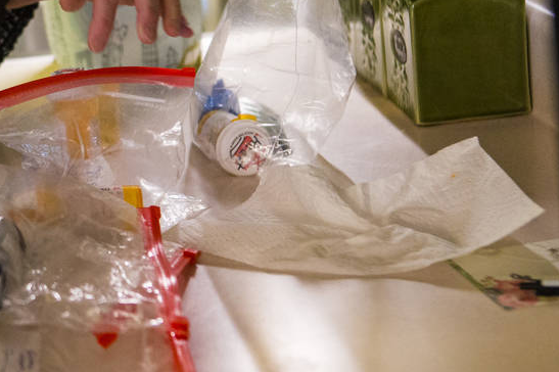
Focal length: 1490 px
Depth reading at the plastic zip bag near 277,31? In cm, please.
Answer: 116.6
